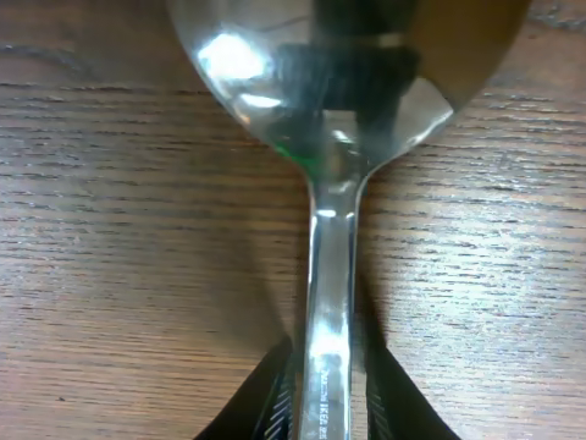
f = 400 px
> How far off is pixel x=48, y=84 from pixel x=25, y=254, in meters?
Roughly 0.040 meters in a straight line.
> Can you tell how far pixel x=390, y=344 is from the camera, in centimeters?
It's 9.2 centimeters away.
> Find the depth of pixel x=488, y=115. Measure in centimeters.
The depth is 6.2 centimeters.
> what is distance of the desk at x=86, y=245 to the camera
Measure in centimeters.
The desk at x=86, y=245 sits about 8.6 centimeters away.
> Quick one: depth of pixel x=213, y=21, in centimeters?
Roughly 5.8 centimeters from the viewpoint.
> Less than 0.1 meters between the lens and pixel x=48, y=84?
yes
